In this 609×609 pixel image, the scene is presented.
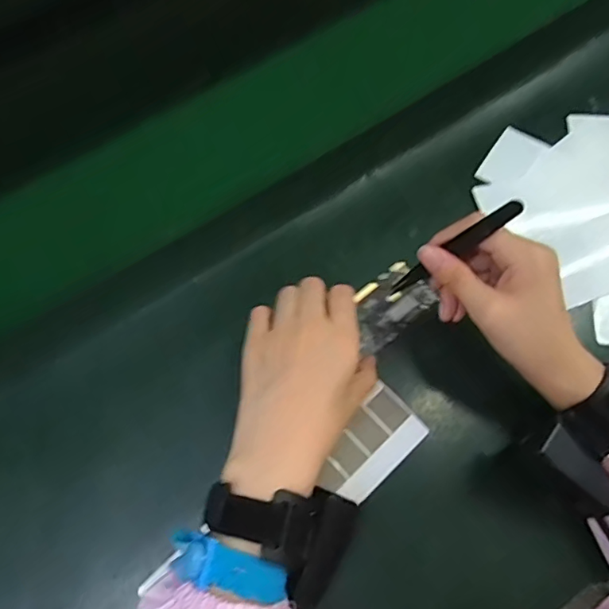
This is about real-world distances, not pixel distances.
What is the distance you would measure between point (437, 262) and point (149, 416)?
237 mm

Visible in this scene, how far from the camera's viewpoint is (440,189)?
0.458m

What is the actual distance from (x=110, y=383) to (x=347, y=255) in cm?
21.4

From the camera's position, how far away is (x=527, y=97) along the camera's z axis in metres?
0.486

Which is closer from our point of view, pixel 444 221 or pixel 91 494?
pixel 91 494

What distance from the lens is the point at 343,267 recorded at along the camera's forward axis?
0.438 m

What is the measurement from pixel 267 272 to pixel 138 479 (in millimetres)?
186

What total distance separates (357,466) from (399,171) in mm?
253

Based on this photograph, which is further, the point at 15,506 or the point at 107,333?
the point at 107,333

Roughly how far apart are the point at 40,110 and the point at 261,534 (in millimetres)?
877

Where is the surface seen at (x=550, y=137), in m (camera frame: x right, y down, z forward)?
(0.224, -0.151, 0.476)

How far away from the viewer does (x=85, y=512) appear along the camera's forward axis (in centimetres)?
37.1

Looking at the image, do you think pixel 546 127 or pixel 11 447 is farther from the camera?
pixel 546 127

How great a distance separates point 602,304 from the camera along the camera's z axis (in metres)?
0.410

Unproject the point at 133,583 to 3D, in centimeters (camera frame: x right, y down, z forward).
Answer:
(-11.5, 18.9, 35.4)

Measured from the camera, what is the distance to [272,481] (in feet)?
0.929

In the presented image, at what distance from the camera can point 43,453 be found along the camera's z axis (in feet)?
1.250

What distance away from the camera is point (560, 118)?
0.480 meters

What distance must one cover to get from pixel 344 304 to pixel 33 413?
24.7 cm

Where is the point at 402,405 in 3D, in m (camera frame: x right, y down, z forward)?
(0.073, 0.075, 0.388)

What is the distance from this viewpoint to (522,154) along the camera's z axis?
470 millimetres
